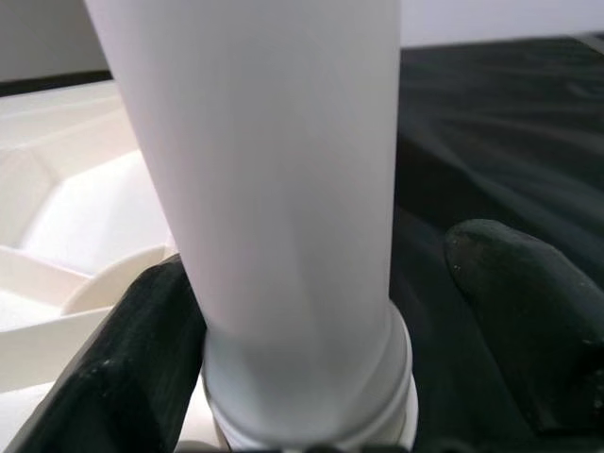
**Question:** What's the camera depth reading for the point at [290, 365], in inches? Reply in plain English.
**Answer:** Somewhere near 2.6 inches.

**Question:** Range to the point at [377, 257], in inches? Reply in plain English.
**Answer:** That's 2.5 inches.

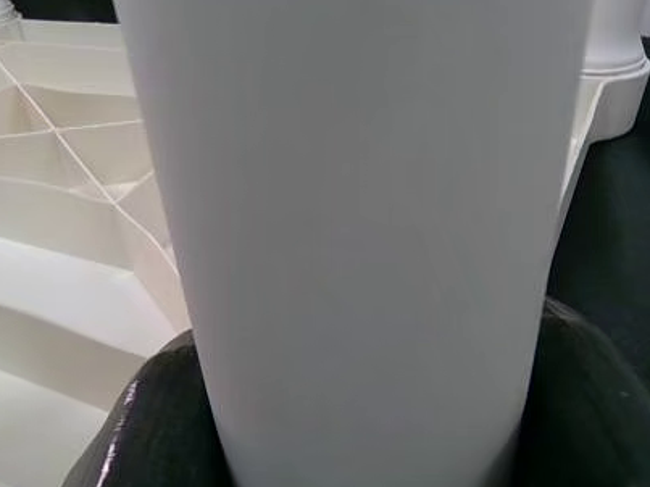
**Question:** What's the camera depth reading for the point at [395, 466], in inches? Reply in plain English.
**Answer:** Somewhere near 2.3 inches.

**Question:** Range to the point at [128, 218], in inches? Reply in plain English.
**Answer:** That's 9.7 inches.

